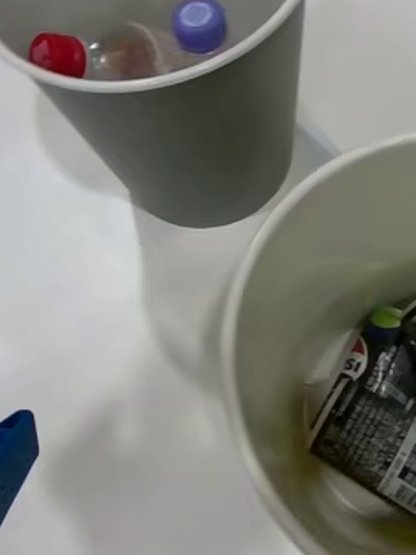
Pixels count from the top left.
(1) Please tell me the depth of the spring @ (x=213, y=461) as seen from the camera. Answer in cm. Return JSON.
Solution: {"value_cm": null}
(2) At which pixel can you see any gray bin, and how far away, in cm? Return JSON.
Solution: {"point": [208, 153], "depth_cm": 40.0}
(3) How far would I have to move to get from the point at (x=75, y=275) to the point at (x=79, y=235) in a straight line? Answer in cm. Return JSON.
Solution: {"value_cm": 3.8}
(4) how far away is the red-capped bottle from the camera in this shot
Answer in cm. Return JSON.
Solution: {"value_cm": 37.6}
